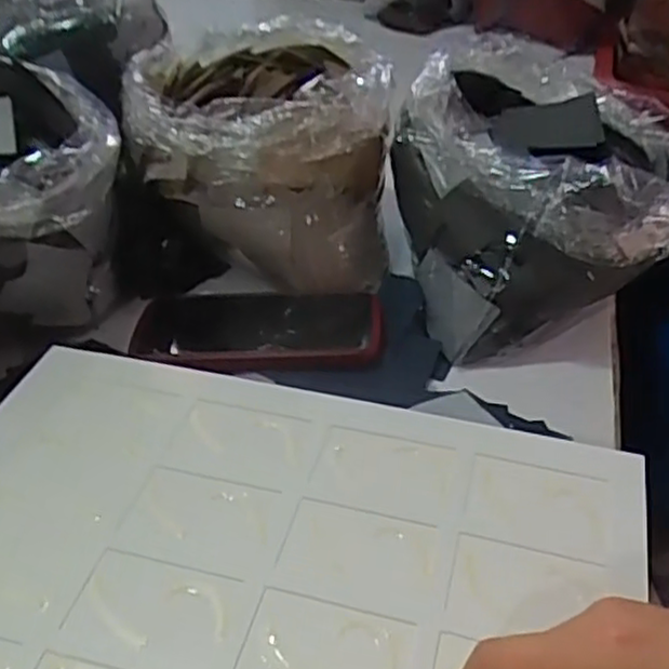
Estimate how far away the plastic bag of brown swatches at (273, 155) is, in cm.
60.9
